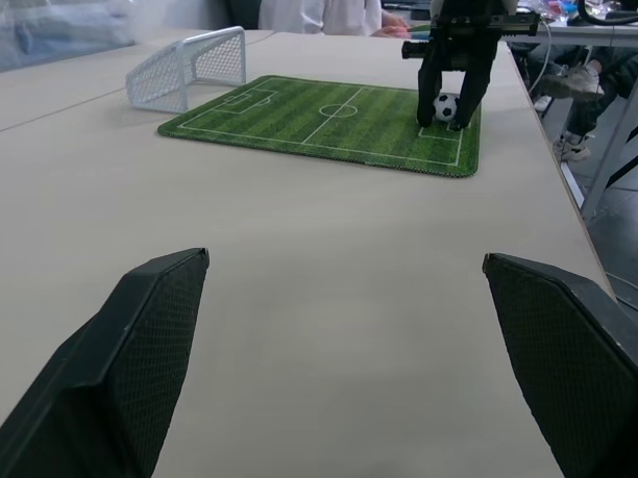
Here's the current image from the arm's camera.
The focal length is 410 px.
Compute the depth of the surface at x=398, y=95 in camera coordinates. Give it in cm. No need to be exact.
Close to 40 centimetres.

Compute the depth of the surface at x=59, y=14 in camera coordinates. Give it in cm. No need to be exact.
Close to 54 centimetres.

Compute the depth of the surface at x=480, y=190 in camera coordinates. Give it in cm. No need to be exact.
Close to 24 centimetres.

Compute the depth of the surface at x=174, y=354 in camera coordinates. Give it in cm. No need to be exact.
Close to 8 centimetres.

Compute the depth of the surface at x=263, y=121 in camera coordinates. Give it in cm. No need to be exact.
Close to 33 centimetres.

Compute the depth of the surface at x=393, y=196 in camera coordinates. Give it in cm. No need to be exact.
Close to 23 centimetres.

